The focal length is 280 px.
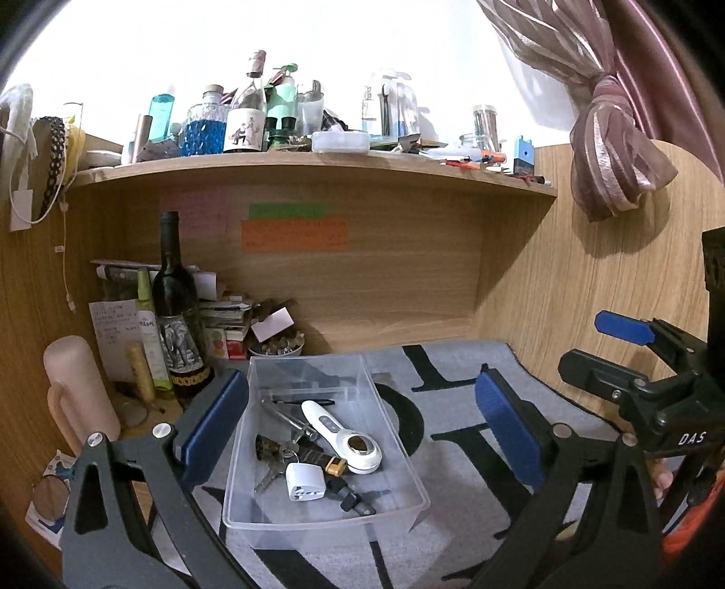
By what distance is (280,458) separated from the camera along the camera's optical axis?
0.894ft

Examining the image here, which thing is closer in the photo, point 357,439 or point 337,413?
point 357,439

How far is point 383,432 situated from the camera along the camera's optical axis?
278 mm

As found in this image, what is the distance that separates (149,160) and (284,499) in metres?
0.439

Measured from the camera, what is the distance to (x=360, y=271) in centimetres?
56.5

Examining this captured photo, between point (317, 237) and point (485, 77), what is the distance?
0.618 metres

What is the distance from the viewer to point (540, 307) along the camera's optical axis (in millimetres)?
445

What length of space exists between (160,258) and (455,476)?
614 millimetres

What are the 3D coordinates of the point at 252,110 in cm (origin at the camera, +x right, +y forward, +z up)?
(-13.7, 27.4, 22.9)

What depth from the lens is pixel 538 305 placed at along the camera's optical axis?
0.450 metres

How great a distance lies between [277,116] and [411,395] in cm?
50.8

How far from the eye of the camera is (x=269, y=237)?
50.2 cm

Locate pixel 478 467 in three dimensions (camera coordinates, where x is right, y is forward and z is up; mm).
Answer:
(144, 274, -215)

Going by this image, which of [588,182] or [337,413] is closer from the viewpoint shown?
[588,182]

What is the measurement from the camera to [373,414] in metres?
0.320

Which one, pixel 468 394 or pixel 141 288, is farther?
pixel 468 394

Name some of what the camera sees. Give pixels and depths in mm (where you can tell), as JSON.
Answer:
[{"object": "bin", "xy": [316, 520]}, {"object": "wine bottle", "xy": [177, 317], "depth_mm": 310}, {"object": "mat", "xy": [453, 453], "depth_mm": 303}]

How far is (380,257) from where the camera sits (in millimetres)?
568
